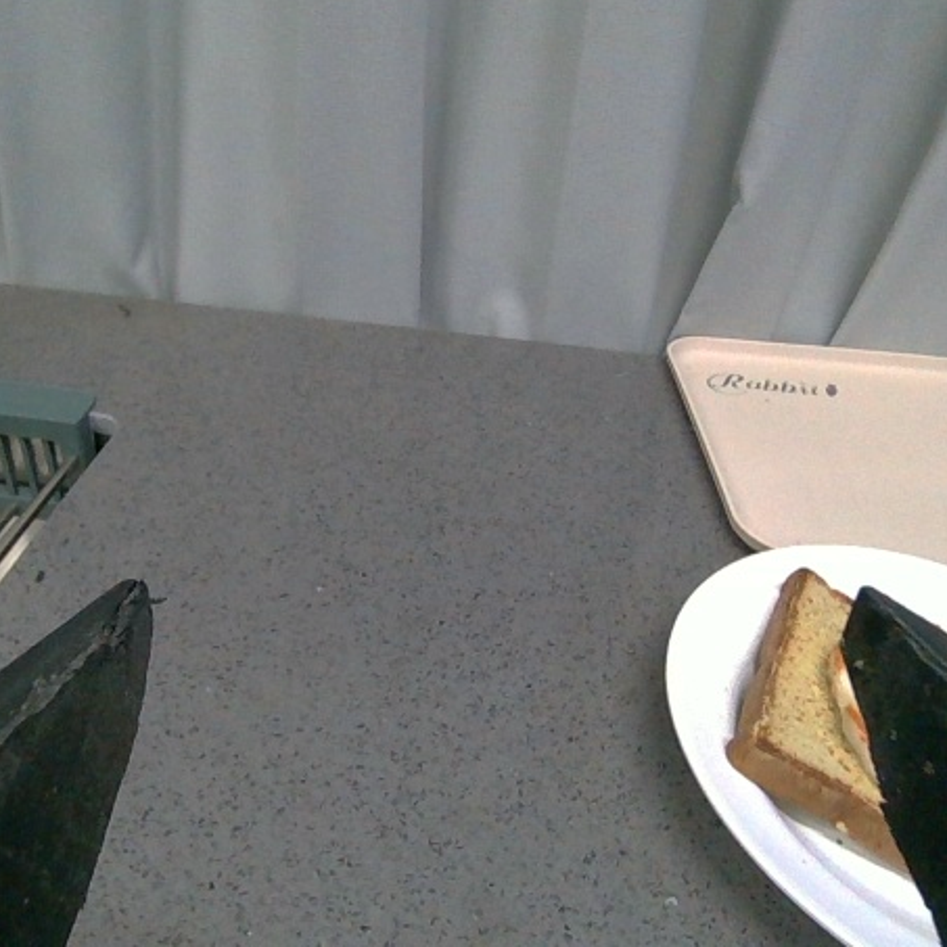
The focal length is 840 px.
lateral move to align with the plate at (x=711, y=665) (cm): right: 12.0
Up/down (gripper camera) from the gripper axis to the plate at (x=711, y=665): down
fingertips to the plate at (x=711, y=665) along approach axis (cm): 18.9
